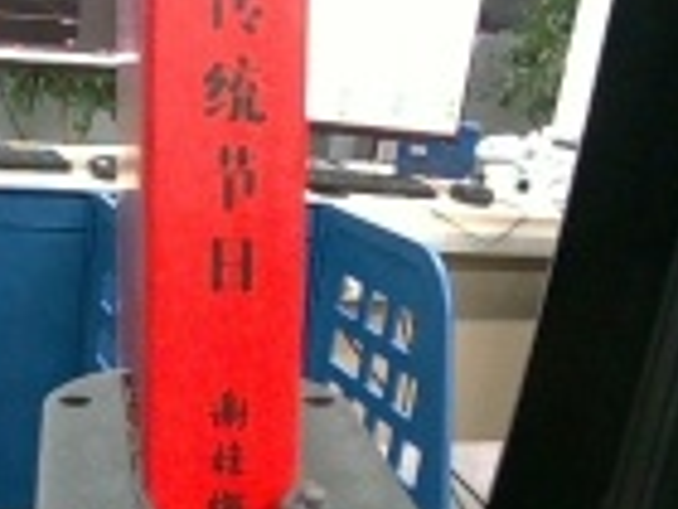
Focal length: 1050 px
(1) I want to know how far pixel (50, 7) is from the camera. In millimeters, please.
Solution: 1834 mm, roughly.
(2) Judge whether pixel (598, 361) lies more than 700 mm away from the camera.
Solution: Yes.
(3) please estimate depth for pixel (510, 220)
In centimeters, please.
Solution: It's 185.5 cm away.
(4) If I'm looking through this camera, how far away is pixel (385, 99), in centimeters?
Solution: Around 206.7 cm.
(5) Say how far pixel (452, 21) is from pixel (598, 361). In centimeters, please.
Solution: Roughly 75.0 cm.
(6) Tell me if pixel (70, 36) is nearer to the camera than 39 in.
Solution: No.
